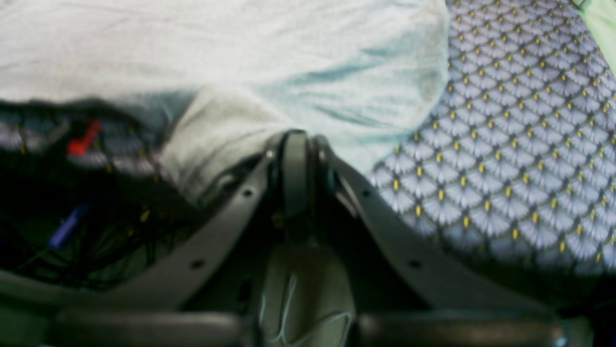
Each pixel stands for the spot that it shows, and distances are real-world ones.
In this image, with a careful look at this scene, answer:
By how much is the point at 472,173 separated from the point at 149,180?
0.279 metres

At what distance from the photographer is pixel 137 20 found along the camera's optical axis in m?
0.289

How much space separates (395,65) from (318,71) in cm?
9.0

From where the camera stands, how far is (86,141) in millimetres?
221

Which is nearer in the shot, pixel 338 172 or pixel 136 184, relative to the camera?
pixel 338 172

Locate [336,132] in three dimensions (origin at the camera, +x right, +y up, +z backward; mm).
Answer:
(25, 37, -240)

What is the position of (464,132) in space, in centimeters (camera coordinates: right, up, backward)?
(15.5, 4.1, -26.1)

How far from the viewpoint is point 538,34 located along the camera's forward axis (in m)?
0.345

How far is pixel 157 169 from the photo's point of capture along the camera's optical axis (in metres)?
0.213

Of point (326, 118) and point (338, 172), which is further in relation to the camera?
point (326, 118)

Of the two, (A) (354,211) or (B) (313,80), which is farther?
(B) (313,80)

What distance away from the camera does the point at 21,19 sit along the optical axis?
10.64 inches

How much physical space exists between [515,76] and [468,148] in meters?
0.141

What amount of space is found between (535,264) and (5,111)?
0.468 meters

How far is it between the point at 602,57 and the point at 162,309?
513 millimetres

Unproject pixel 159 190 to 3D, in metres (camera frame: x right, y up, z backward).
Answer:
(-0.126, -0.014, -0.223)

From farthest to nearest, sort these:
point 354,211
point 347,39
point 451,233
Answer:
point 347,39, point 451,233, point 354,211

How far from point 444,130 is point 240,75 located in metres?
0.210

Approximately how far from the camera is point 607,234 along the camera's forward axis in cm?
21.6

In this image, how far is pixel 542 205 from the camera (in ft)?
0.744

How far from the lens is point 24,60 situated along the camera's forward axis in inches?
9.66

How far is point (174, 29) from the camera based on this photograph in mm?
291

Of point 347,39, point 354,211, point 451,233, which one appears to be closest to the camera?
point 354,211
